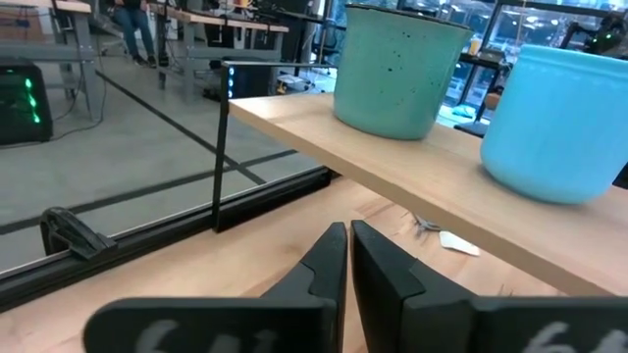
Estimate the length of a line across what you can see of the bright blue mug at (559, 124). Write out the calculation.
Physical span ≈ 9.3 cm
Edges: (546, 200), (572, 51)
Span in the image = √((572 - 546)² + (200 - 51)²) = 151 px
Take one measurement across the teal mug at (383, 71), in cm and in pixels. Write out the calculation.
Physical span ≈ 9.4 cm
Edges: (340, 63), (447, 85)
Span in the image = √((447 - 340)² + (85 - 63)²) = 109 px
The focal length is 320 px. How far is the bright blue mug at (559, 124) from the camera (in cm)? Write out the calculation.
Distance = focal length · physical span / span in the image = 320 · 9.3 / 151 = 19.7 cm
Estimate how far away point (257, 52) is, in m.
3.636
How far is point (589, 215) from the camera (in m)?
0.210
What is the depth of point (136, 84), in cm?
355.8
